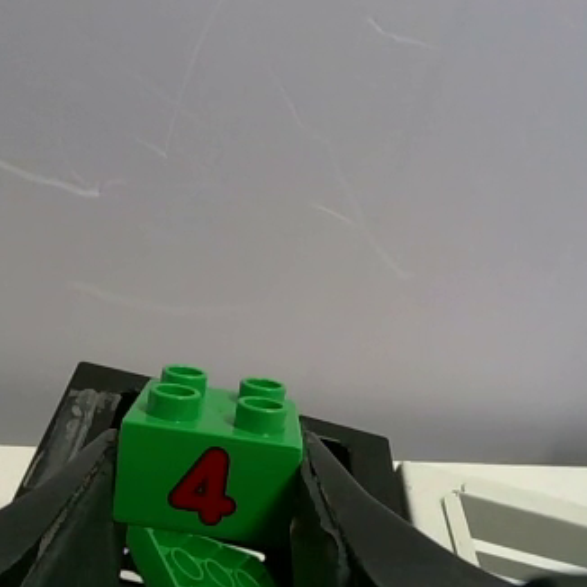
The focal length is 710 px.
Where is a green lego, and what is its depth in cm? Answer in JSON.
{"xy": [207, 454], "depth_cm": 12.1}
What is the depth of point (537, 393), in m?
0.51
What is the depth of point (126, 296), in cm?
38.0
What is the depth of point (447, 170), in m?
0.38
